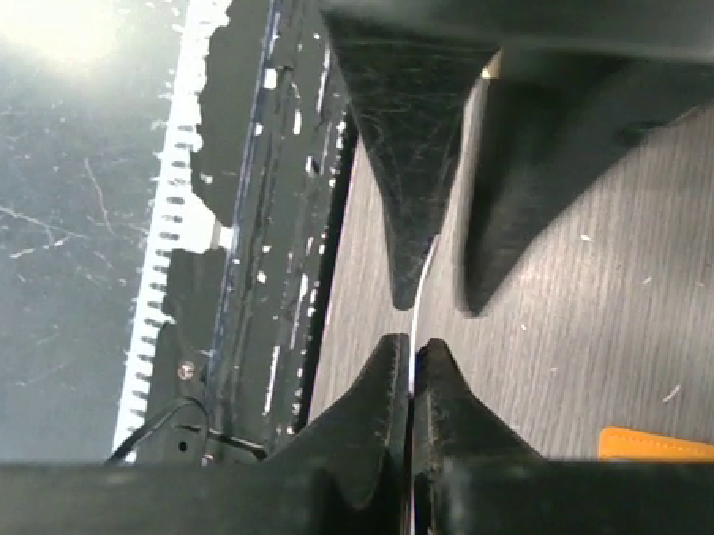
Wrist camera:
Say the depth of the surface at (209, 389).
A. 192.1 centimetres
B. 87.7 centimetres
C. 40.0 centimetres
C
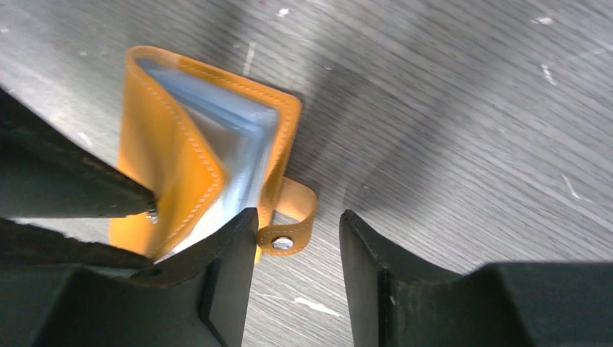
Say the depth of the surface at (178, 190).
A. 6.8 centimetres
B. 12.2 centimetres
B
